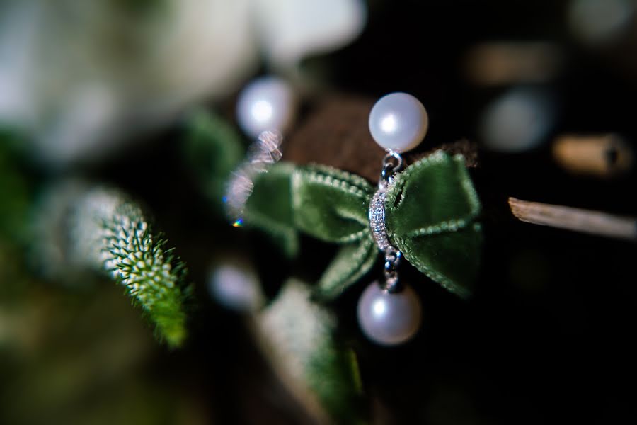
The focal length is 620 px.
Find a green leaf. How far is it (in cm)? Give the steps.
Location: (131, 258)
Endpoints: (83, 195), (185, 337)
Apparent span = sqrt((185 - 83)**2 + (337 - 195)**2) = 175 px
Real span ~ 2.2 cm
Depth = focal length * real span / apparent span = 620 * 2.2 / 175 = 7.8 cm
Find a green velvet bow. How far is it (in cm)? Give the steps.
Location: (345, 218)
Endpoints: (247, 203), (480, 231)
Apparent span = sqrt((480 - 247)**2 + (231 - 203)**2) = 235 px
Real span ~ 2.9 cm
Depth = focal length * real span / apparent span = 620 * 2.9 / 235 = 7.7 cm
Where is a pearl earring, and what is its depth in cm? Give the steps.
Location: (391, 295)
Endpoints: (385, 343), (398, 93)
Apparent span = sqrt((398 - 385)**2 + (343 - 93)**2) = 250 px
Real span ~ 3.1 cm
Depth = focal length * real span / apparent span = 620 * 3.1 / 250 = 7.7 cm
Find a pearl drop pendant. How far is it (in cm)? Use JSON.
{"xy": [389, 314], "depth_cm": 8.0}
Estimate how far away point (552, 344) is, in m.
0.106
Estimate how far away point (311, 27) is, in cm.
9.9
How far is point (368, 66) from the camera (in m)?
0.106
